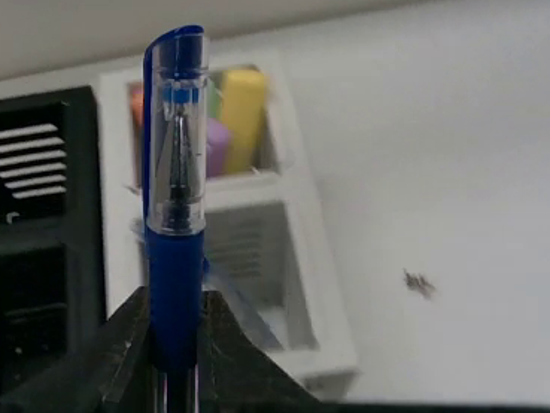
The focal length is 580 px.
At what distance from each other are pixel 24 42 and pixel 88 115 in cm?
20.7

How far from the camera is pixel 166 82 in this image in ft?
0.327

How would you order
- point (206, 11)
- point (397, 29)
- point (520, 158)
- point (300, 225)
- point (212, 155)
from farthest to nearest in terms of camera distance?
point (397, 29) → point (206, 11) → point (520, 158) → point (212, 155) → point (300, 225)

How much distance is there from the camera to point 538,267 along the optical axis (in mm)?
414

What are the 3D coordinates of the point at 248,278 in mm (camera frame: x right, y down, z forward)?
(-16, 42, 340)

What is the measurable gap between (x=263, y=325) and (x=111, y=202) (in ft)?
0.348

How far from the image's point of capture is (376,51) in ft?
1.692

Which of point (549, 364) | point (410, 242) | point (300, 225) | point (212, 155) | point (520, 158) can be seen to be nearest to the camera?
point (300, 225)

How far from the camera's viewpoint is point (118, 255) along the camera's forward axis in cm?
26.9

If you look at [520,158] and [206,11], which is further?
[206,11]

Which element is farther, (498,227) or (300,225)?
(498,227)

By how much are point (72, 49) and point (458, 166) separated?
1.077 ft

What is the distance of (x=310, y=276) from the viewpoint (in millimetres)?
267

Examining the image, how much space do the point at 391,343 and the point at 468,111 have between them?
0.673ft

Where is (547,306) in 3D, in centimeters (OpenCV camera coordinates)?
(17.6, 6.5, 40.0)

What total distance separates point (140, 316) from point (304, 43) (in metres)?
0.439

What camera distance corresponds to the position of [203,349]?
100mm

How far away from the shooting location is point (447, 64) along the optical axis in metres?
0.507

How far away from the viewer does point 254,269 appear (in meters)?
0.335

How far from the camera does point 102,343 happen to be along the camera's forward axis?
99 millimetres

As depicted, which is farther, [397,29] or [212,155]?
[397,29]

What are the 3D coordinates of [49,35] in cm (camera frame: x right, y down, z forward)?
(-18.7, -14.3, 47.1)

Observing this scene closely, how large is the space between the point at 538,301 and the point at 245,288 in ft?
0.646
